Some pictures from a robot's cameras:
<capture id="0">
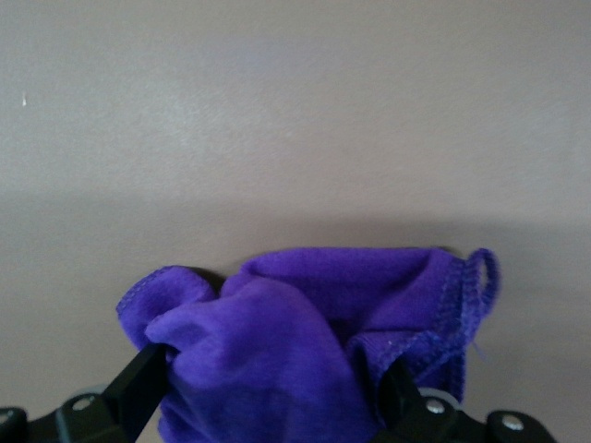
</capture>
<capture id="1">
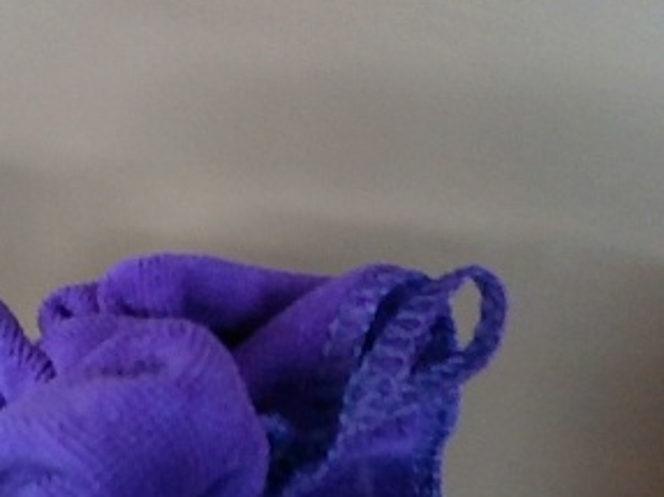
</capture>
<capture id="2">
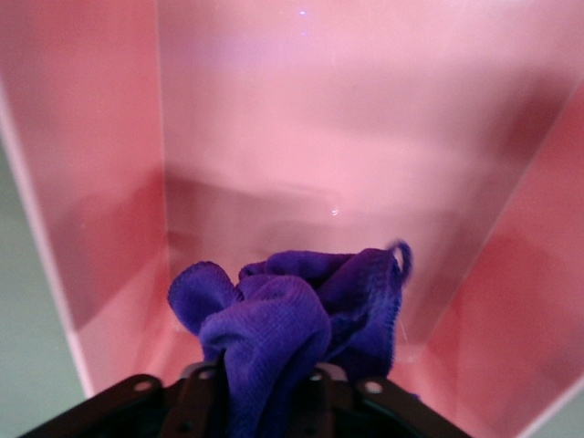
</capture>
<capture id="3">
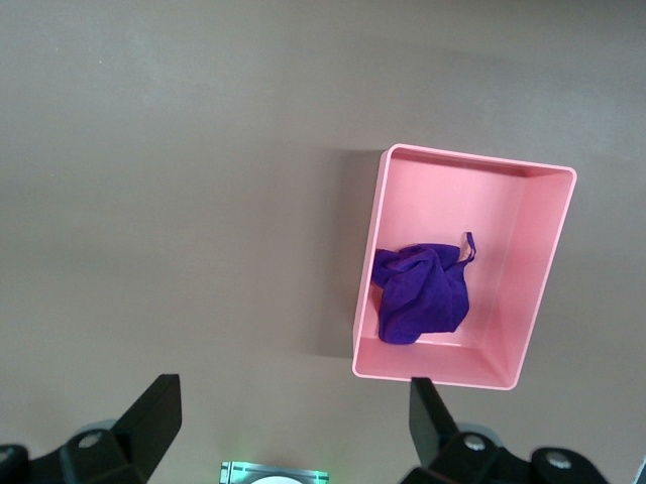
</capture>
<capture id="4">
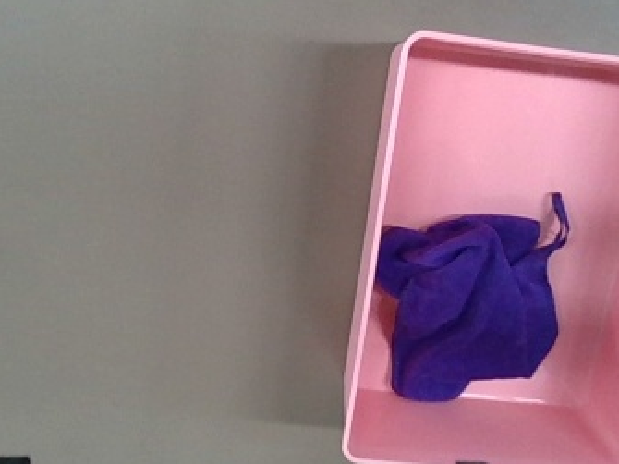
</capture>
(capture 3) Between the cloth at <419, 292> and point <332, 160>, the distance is 9.2 inches.
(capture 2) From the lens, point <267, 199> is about 9.0 inches away.
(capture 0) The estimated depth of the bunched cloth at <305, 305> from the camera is 5.4 inches.
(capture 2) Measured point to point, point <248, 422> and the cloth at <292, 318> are 1.2 inches apart.
